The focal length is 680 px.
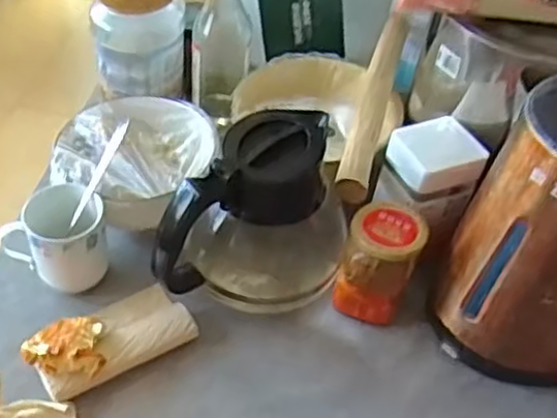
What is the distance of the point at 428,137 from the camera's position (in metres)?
0.69

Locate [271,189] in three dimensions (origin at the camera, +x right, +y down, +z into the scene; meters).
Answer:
(-0.010, -0.015, 0.616)

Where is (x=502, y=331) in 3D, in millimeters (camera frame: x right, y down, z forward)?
(182, 106, 615)

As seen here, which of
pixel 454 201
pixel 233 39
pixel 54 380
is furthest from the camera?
pixel 233 39

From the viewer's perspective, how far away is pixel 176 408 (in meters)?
0.61

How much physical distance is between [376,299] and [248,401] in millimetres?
151

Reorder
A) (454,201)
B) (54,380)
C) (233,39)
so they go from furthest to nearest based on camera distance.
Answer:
1. (233,39)
2. (454,201)
3. (54,380)

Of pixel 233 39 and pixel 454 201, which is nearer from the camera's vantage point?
pixel 454 201

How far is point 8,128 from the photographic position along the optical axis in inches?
69.42

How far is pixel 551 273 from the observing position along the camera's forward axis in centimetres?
57.5

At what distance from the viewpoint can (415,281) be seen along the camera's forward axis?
0.71 meters

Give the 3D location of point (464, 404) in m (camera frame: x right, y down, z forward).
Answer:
(0.164, 0.180, 0.650)

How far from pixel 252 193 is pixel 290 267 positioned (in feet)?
0.29

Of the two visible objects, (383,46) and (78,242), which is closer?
(78,242)

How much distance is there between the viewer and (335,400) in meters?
0.63

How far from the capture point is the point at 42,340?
59.2 cm

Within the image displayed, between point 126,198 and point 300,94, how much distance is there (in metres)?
0.26

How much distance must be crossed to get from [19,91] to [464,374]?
160.8 centimetres

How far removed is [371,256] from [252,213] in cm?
11.2

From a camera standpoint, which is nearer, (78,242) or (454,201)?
(78,242)

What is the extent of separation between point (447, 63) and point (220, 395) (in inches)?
14.56

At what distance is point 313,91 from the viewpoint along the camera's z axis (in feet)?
2.73

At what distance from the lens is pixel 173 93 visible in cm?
85.5
